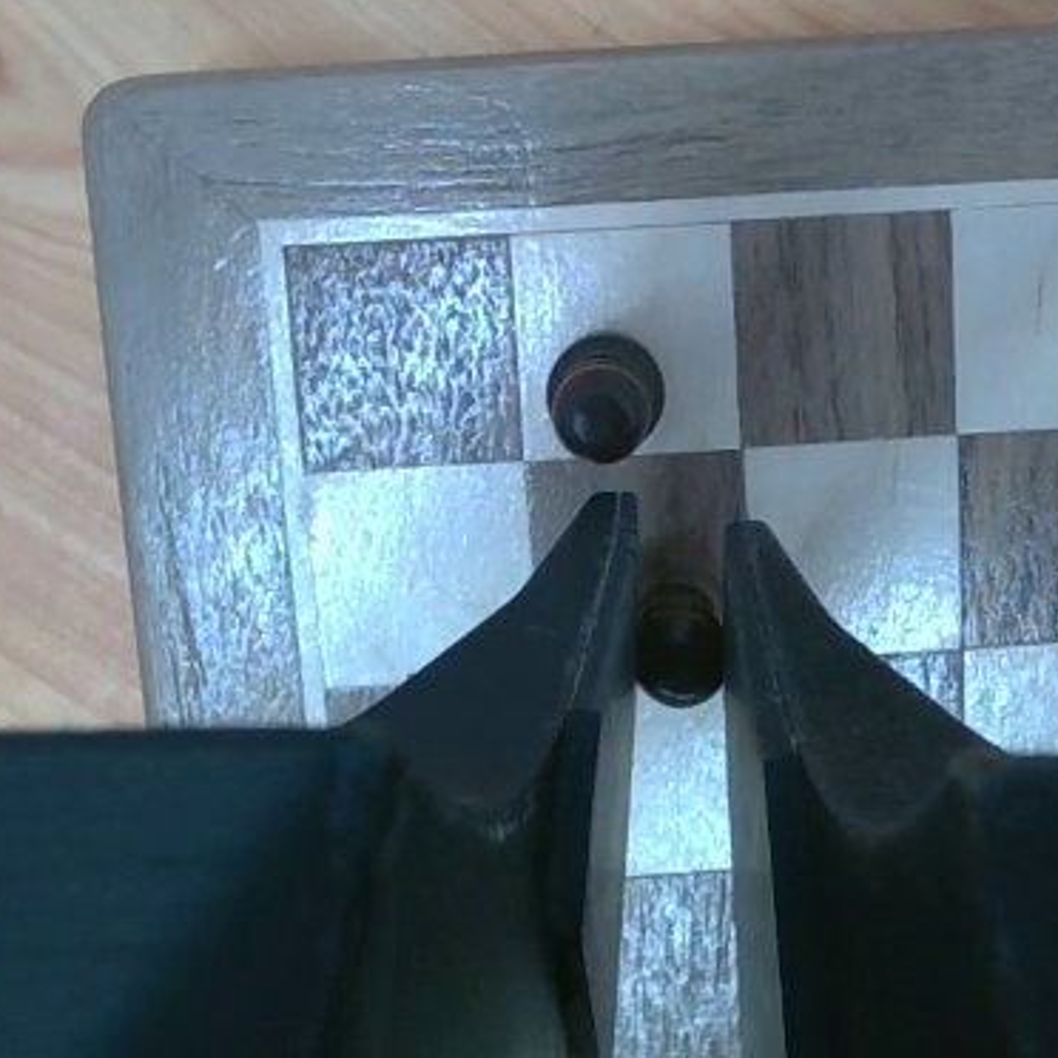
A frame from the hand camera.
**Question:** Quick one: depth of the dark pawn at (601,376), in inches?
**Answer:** approx. 6 in

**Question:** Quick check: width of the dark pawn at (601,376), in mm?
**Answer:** approx. 16 mm

